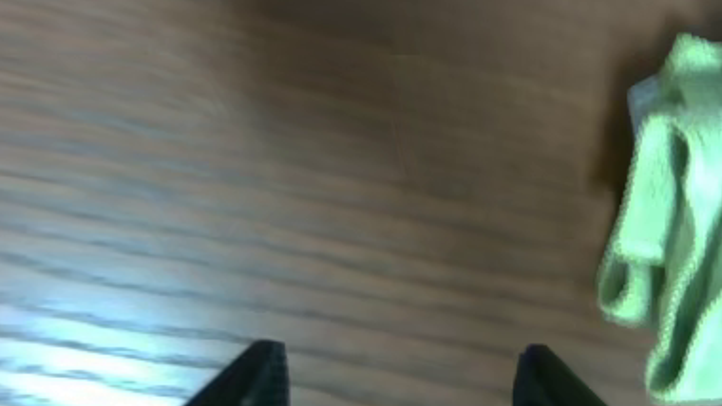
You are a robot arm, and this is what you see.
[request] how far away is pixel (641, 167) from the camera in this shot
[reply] 20.3 centimeters
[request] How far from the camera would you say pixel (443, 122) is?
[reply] 21.3 centimeters
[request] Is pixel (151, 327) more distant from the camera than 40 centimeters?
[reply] no
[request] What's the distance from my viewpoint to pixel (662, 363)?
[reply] 21.6 centimeters
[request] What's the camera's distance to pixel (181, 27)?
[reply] 19.1 centimeters
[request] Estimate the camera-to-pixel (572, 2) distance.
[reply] 21.8 centimeters
